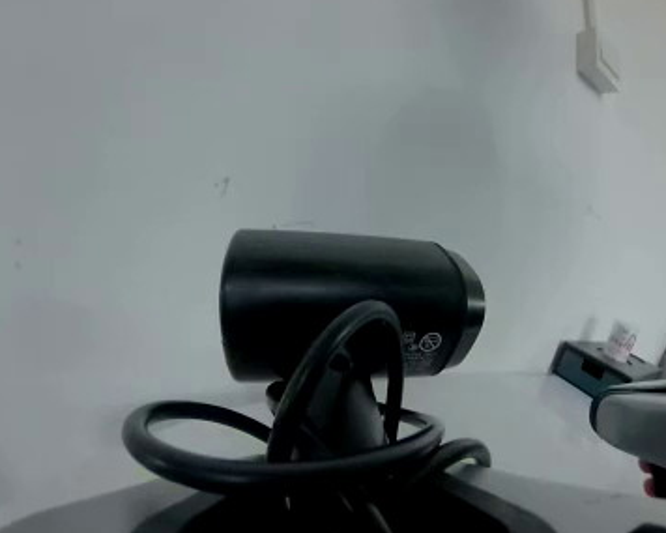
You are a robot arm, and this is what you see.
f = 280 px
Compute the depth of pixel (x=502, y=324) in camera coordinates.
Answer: Its depth is about 395mm.
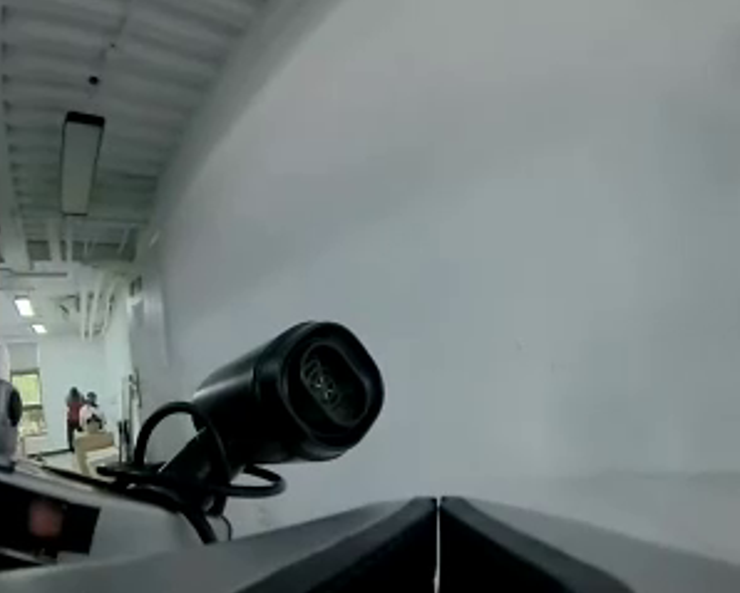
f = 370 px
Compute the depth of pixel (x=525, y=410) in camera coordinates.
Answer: Its depth is about 565mm.
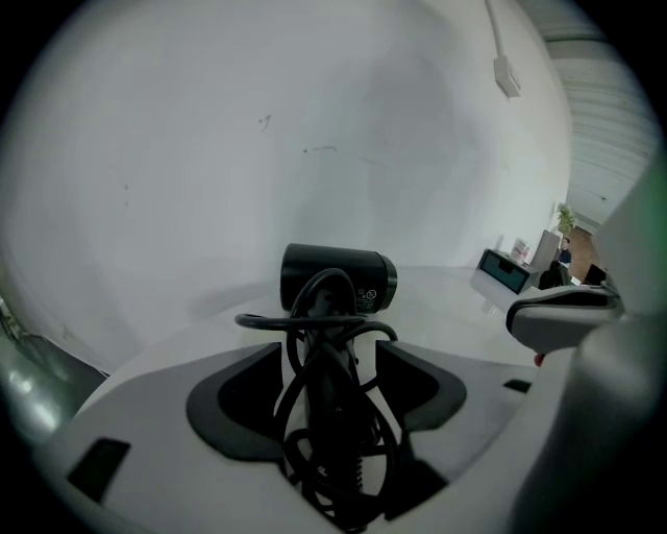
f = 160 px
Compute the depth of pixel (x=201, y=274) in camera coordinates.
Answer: Its depth is about 213mm.
